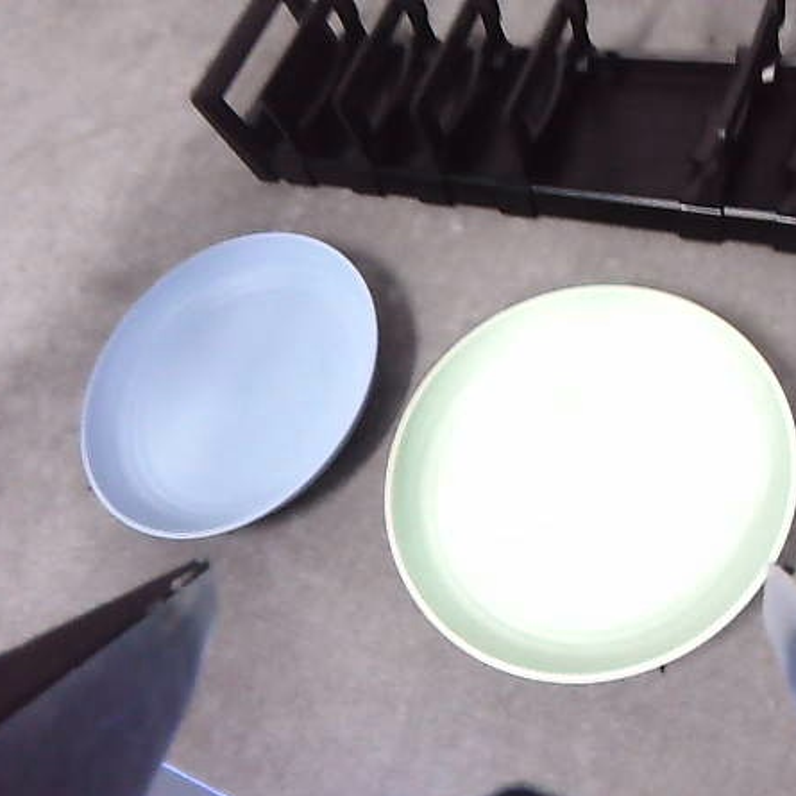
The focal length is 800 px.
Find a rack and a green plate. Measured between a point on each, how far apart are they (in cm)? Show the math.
Rack: at (558, 111), depth ~ 49.3 cm
Green plate: at (594, 480), depth ~ 40.5 cm
Offset across the image ~ 22.0 cm
Depth offset = 49.3 - 40.5 = 8.8 cm
Straight-line distance = sqrt(offset across the image**2 + depth offset**2) = sqrt(22.0**2 + 8.8**2) = 23.7 cm
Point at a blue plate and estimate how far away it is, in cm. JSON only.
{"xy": [229, 383], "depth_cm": 49.8}
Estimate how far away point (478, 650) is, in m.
0.38
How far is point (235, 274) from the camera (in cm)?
52.0
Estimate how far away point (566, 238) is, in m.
0.47
